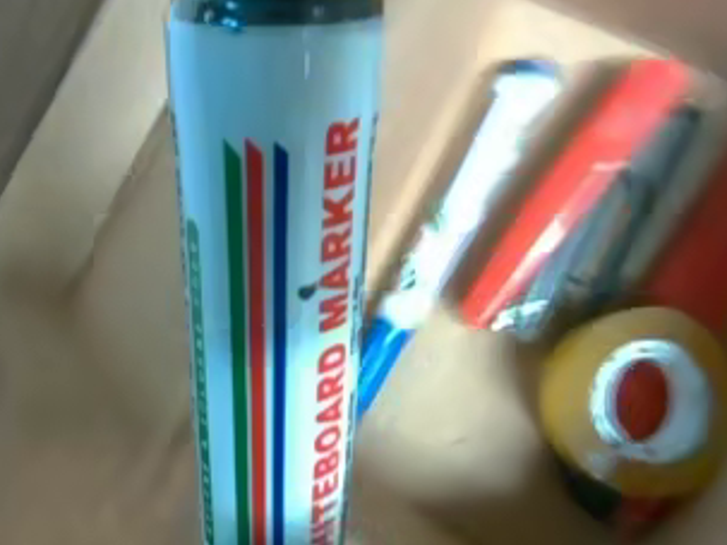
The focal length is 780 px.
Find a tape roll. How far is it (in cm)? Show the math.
Location: (639, 378)
Endpoints: (600, 480), (683, 315)
Apparent size = √((683 − 600)² + (480 − 315)²) = 185 px
Actual size ≈ 5.6 cm
Distance from the camera = focal length × actual size / apparent size = 780 × 5.6 / 185 = 23.6 cm
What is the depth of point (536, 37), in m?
0.276
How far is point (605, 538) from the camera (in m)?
0.262
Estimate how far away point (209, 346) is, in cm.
6.7
